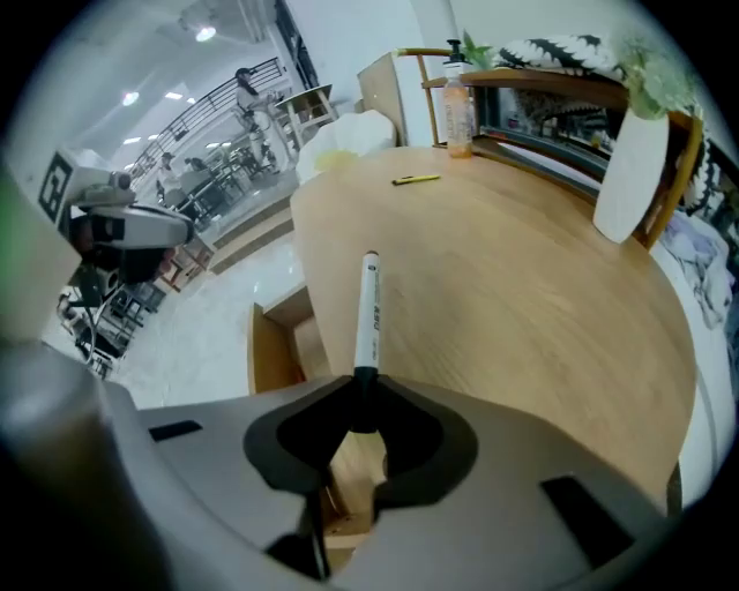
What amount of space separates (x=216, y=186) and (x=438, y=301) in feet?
11.78

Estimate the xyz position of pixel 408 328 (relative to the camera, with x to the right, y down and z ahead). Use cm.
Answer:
(3.7, 3.1, 14.6)

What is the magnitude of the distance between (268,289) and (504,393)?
1.21 m

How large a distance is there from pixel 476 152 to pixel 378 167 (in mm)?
283

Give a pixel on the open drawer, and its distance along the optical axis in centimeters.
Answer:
[284,345], 29.5 centimeters

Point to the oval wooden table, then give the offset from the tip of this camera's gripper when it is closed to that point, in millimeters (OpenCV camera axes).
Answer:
(521, 311), offset (143, -37, 16)

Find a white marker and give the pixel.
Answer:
(367, 319)

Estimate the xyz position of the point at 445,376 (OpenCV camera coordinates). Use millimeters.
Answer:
(59, 62, 115)

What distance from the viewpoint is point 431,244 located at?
19.7 cm

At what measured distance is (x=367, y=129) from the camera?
1039 millimetres

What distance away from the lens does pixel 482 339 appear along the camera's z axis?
0.12 meters

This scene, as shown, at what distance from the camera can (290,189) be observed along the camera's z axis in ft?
5.00

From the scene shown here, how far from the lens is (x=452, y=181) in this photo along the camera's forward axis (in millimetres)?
282

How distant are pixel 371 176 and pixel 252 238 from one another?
142.4cm

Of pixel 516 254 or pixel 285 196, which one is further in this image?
pixel 285 196

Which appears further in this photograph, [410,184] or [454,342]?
[410,184]

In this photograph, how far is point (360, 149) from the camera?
1148 mm

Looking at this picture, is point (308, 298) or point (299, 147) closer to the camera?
point (308, 298)

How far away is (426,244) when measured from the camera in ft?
0.65

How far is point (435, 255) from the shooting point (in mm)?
184
